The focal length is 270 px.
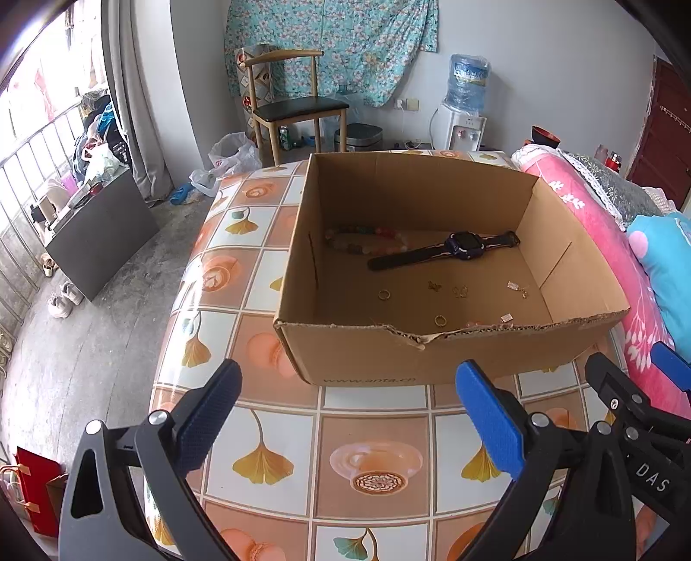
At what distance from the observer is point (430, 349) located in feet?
0.50

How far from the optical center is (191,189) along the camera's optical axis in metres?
1.26

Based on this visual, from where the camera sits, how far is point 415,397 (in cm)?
21.3

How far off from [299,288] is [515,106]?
2139 millimetres

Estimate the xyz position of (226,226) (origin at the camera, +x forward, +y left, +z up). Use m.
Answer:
(0.360, 0.177, 0.095)

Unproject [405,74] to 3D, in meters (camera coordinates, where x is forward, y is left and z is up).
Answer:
(1.241, -0.383, 1.374)

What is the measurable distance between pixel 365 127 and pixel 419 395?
1.51m

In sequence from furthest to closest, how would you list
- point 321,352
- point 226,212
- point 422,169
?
point 226,212 > point 422,169 > point 321,352

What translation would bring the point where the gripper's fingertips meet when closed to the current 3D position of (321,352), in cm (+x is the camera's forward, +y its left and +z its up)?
(2.7, 1.4, -0.3)

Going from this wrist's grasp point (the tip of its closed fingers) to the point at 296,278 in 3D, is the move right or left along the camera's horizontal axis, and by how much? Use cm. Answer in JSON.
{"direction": "left", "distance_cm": 3.2}

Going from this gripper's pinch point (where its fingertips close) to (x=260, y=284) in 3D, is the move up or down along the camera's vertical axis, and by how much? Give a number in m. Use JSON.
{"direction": "up", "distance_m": 0.042}

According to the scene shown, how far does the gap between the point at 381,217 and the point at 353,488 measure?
289 mm

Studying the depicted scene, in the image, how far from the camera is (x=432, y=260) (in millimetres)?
301

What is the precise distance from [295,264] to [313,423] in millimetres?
132

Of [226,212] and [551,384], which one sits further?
[226,212]

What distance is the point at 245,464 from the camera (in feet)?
0.58

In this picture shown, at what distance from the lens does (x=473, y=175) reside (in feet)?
0.87

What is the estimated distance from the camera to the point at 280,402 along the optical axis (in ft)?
0.70

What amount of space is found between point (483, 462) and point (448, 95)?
181.9cm

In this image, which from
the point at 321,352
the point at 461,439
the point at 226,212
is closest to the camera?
the point at 321,352

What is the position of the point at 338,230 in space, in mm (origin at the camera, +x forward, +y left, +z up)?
(326, 8, 75)

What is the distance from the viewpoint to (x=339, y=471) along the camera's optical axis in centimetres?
17.6

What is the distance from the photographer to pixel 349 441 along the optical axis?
19.2 centimetres

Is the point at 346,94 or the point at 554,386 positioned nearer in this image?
the point at 554,386

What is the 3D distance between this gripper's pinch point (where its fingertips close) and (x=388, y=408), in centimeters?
10.8

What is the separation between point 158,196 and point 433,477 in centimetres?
178.4

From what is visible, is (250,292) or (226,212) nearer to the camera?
(250,292)
